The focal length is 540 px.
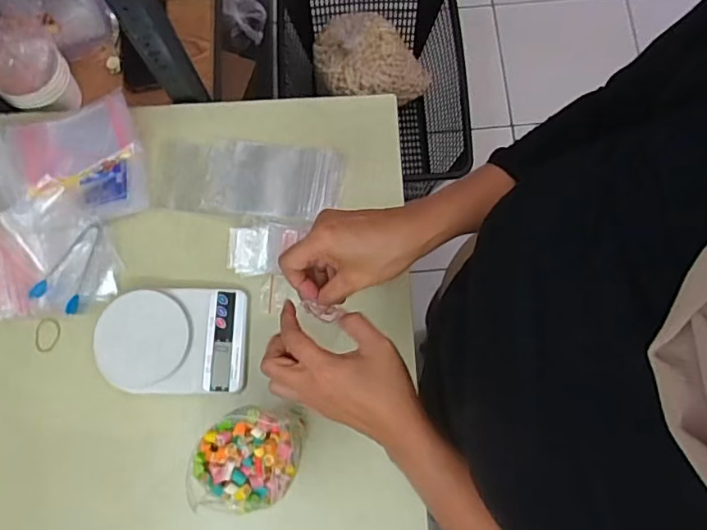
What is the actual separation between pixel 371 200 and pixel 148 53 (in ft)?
1.087

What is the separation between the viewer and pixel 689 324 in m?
0.213

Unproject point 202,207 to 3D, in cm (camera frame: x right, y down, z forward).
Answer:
(-20.1, -7.7, 72.3)

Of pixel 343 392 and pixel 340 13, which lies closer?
pixel 343 392

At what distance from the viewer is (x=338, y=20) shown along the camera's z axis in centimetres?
141.5

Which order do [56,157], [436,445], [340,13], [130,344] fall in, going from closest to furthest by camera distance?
[436,445] → [130,344] → [56,157] → [340,13]

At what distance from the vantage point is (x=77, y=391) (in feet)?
2.235

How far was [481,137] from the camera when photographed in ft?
5.054

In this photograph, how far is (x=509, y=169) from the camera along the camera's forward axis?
46.3 cm

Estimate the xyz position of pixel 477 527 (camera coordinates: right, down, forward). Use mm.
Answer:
(91, 192, 397)

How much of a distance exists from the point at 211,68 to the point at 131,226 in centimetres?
32.7

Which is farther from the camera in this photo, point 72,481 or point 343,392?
point 72,481

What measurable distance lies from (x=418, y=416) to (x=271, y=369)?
0.416 feet

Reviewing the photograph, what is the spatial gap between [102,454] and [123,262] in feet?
0.790

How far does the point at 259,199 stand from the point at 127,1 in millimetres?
268

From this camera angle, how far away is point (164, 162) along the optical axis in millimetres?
740

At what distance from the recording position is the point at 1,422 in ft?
2.203

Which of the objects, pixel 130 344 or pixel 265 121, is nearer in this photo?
pixel 130 344

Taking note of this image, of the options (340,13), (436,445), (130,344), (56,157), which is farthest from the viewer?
(340,13)

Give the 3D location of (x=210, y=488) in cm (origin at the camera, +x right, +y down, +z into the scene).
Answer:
(-13.3, 20.8, 50.4)

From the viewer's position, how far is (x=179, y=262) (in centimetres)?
71.6

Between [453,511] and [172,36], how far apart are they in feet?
1.959

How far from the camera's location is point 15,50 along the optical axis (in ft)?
2.483
